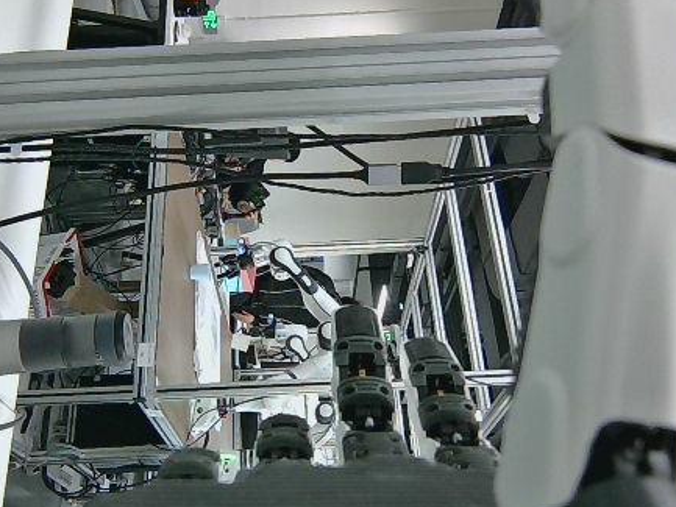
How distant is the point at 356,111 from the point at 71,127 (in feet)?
0.682

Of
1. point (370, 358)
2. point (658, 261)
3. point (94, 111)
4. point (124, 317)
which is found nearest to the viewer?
point (658, 261)

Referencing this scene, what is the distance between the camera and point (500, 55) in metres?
0.536

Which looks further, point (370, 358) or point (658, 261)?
point (370, 358)

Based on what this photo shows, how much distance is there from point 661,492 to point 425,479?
1.44 inches

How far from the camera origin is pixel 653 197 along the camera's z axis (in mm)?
75

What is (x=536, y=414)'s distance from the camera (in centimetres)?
7.8

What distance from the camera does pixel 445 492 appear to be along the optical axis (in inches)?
3.79

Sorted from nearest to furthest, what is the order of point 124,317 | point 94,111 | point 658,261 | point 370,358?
point 658,261
point 370,358
point 94,111
point 124,317

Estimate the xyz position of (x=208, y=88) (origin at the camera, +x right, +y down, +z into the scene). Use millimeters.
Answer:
(-93, -119, 519)

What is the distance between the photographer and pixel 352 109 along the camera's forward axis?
20.83 inches

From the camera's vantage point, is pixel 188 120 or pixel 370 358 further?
pixel 188 120

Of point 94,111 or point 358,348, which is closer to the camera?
point 358,348

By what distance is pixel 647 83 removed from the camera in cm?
7.8

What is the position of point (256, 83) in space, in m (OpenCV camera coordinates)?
(-0.058, -0.122, 0.520)

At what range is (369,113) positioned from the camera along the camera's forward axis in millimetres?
533

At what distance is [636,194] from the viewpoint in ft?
0.246

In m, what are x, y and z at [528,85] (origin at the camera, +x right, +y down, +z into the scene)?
(0.137, -0.121, 0.533)

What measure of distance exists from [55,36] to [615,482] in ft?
5.110

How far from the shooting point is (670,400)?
0.234 ft

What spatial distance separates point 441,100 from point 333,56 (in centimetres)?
8.4
